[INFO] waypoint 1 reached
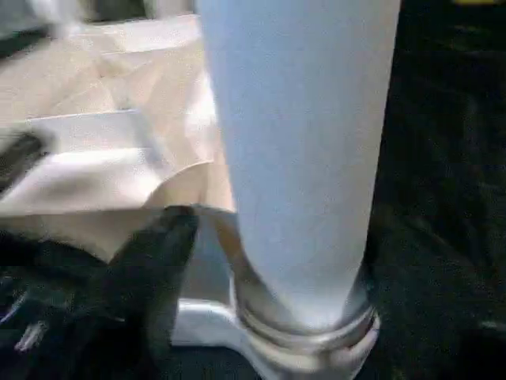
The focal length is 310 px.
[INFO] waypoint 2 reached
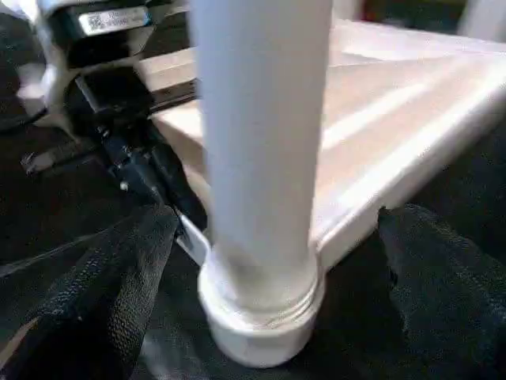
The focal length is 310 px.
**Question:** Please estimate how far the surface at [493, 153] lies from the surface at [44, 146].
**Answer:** 17.9 in.

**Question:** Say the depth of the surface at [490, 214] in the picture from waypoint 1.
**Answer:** 8.3 in.

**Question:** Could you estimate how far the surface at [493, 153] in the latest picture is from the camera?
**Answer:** 11.5 in.

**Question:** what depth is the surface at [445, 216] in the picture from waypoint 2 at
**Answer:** 9.0 in.

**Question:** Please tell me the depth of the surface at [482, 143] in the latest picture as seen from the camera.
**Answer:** 12.1 in.

